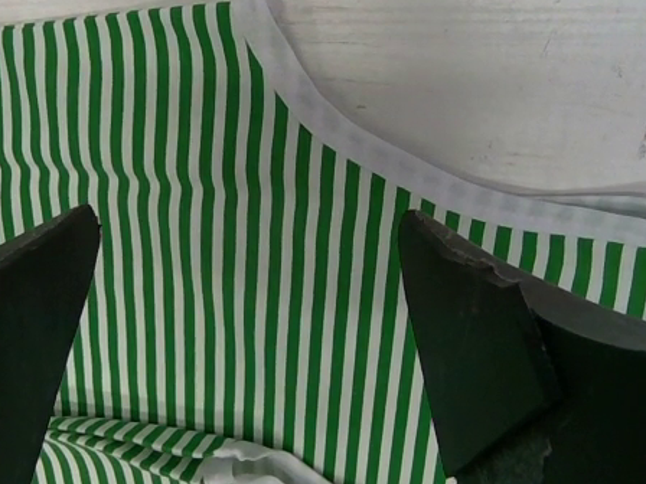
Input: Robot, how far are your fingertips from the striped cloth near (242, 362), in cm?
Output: I'd put it at 13.0 centimetres.
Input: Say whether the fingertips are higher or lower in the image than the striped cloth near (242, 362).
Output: The fingertips are higher in the image.
